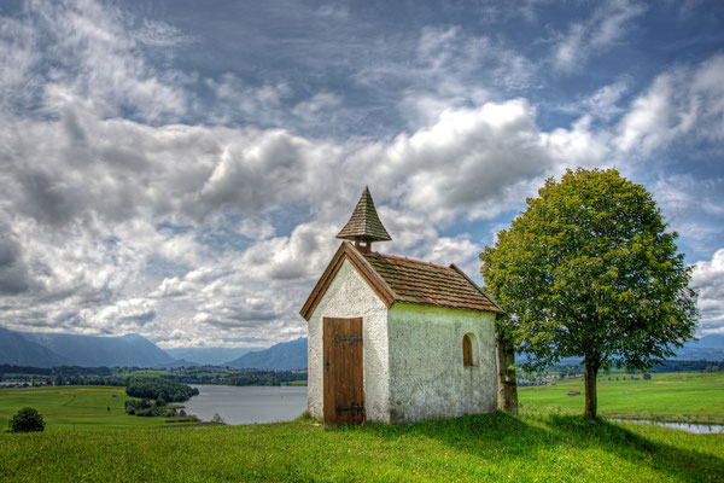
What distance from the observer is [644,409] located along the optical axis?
230ft

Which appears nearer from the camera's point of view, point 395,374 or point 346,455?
point 346,455

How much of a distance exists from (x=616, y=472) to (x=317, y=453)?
881cm

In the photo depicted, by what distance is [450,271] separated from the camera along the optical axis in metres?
22.8

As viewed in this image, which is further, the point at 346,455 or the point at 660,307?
the point at 660,307

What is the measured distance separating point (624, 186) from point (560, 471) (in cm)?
1254

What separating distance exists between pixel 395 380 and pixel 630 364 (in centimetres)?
1060

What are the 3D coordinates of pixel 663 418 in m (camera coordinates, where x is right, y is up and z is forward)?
(41.97, -24.64, 62.38)

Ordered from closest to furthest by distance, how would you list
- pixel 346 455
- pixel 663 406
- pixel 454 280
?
pixel 346 455 < pixel 454 280 < pixel 663 406

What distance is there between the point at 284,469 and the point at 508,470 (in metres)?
6.12

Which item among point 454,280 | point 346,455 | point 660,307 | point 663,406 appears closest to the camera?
point 346,455

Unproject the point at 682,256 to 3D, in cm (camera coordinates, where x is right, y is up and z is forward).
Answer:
(1316, -62, 1838)

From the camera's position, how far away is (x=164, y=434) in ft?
50.0

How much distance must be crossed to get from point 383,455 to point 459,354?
7.40m

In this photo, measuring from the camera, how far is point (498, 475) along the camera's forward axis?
459 inches

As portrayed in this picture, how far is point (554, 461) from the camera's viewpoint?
1352 centimetres

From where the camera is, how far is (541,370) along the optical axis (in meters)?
21.2

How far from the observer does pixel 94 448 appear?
11.4 metres

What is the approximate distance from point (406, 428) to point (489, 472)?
412 centimetres

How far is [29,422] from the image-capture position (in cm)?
1917

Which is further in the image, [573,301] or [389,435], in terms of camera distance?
[573,301]

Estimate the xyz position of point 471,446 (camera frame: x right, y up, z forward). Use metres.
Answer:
(3.47, -6.50, 14.22)

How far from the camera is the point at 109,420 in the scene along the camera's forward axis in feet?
262
